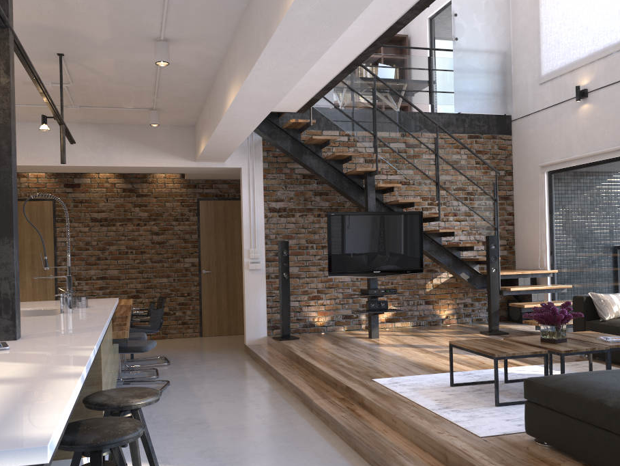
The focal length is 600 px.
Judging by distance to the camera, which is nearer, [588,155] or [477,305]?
[588,155]

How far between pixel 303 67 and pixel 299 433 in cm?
247

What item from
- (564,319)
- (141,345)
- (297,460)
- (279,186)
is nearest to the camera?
(297,460)

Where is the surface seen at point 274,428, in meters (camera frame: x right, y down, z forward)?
(-0.26, 1.41, 4.33)

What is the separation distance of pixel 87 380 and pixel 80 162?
4795 mm

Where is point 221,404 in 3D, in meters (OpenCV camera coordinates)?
(-0.75, 1.45, 5.08)

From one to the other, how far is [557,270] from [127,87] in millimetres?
5700

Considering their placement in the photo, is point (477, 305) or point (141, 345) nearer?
point (141, 345)

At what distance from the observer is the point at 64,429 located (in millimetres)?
1488

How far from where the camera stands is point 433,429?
3.56 m

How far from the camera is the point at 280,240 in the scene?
781 centimetres

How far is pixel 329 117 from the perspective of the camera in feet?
23.1

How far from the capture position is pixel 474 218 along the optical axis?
296 inches

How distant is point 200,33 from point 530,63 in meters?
5.58

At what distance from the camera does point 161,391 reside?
18.2 ft

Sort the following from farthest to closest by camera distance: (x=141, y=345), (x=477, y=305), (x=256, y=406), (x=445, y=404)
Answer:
(x=477, y=305) → (x=141, y=345) → (x=256, y=406) → (x=445, y=404)

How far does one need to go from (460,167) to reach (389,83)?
5.72ft

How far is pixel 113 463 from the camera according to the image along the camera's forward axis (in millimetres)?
2284

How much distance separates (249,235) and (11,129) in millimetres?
5047

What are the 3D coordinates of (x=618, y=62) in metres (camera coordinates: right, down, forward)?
(3.45, -1.90, 6.88)

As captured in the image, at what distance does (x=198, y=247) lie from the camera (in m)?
9.26

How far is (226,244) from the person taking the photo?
937 cm

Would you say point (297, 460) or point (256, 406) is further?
point (256, 406)
